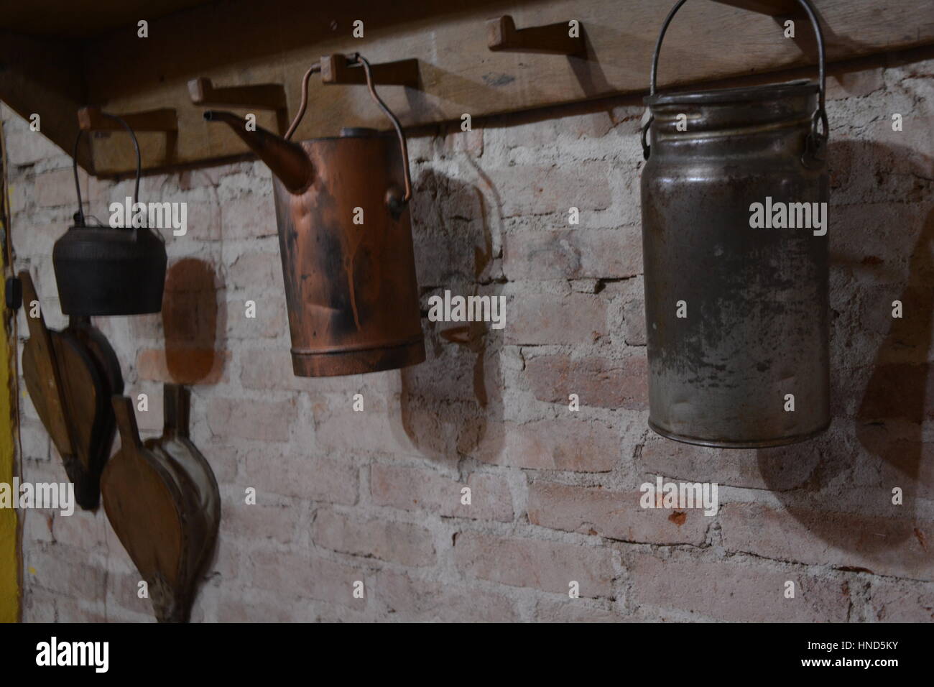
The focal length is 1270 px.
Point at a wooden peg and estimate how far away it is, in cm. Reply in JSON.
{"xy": [242, 97], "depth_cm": 152.4}
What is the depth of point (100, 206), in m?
1.825
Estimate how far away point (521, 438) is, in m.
1.464
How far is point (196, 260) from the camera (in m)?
1.730
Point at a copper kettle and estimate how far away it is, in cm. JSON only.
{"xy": [345, 242], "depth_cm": 135.9}
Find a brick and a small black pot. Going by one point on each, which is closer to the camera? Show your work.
Brick: pixel (736, 591), depth ≈ 134.8 cm
Small black pot: pixel (108, 261), depth ≈ 157.4 cm
Compare the depths: 134.8 < 157.4
Closer: brick
